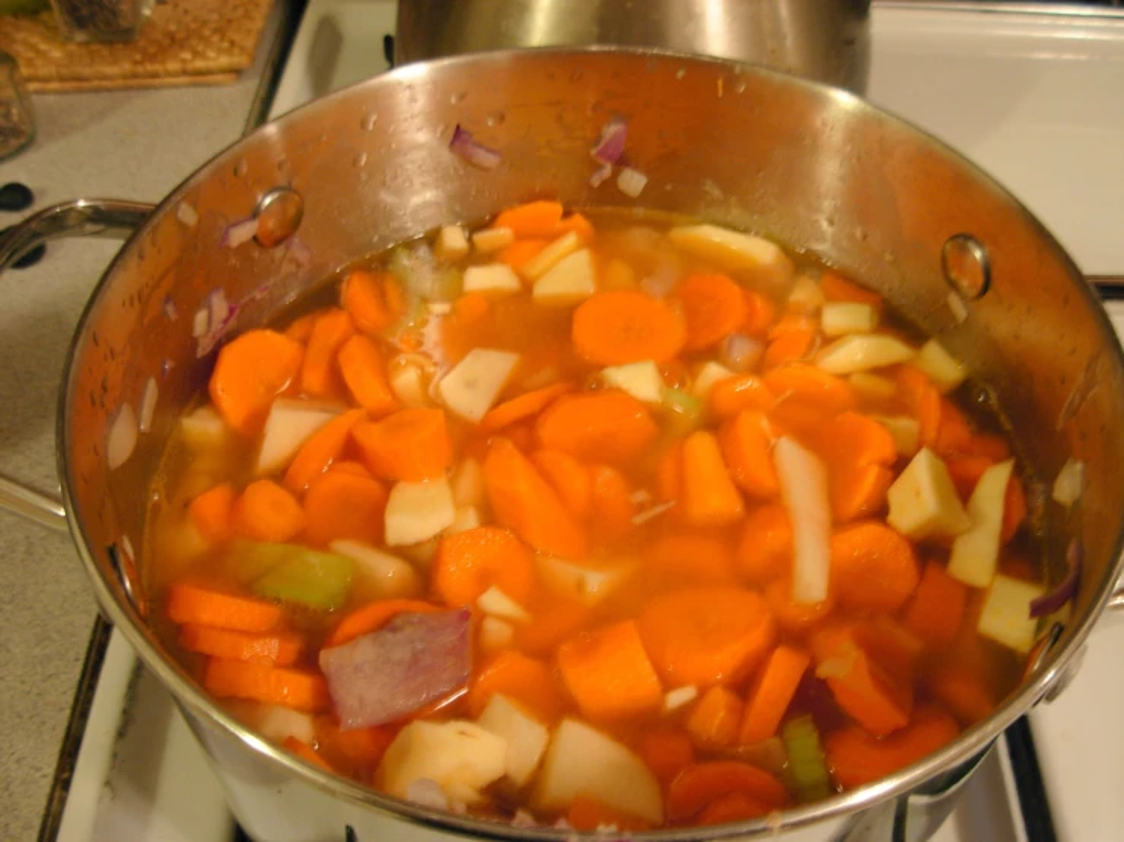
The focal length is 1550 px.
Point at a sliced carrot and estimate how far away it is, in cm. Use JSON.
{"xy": [706, 634], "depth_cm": 36.6}
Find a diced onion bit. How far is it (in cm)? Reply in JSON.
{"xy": [1063, 584], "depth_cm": 36.8}
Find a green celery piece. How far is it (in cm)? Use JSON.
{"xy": [306, 578], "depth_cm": 37.6}
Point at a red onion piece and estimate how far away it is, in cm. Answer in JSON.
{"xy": [397, 667], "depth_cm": 35.4}
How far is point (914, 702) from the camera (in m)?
0.36
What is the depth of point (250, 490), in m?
0.40
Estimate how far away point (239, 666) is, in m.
0.35
